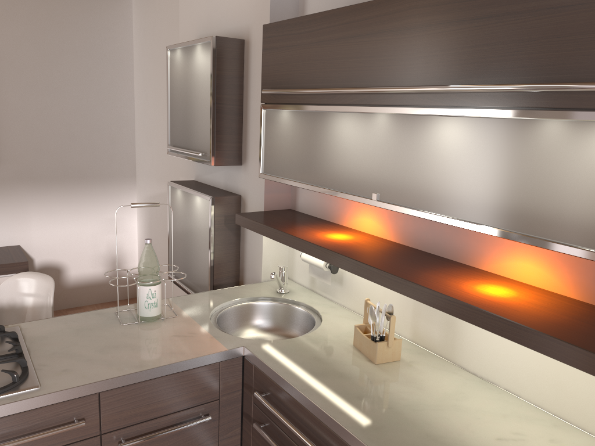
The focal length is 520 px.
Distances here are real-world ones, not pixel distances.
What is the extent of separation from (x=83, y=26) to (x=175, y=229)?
2143 mm

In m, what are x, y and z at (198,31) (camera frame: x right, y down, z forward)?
(-0.55, -1.07, 2.87)

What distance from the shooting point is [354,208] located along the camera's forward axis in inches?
83.4

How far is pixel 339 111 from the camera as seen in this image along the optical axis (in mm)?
1660

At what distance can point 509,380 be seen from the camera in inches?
62.2

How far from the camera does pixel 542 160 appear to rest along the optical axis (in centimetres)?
111

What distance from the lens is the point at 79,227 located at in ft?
14.2

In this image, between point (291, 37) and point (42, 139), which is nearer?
point (291, 37)

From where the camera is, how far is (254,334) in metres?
2.26

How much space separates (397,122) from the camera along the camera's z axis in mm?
1460

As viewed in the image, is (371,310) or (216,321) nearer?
(371,310)

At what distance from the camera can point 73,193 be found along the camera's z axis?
424 centimetres

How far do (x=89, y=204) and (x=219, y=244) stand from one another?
223 centimetres

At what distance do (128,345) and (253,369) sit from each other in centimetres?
44

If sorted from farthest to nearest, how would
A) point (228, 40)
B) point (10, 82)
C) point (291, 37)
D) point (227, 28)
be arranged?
point (10, 82), point (227, 28), point (228, 40), point (291, 37)

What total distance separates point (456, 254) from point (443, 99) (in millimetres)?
597

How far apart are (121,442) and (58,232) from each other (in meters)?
3.04

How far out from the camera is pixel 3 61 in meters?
3.79

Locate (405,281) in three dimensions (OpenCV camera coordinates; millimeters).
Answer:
(313, 171, 1497)

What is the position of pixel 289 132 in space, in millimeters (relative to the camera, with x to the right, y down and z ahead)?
(-31, -339, 1919)

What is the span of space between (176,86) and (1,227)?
7.16 feet

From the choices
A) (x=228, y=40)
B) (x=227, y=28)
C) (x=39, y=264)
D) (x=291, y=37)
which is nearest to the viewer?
(x=291, y=37)

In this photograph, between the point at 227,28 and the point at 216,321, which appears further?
the point at 227,28
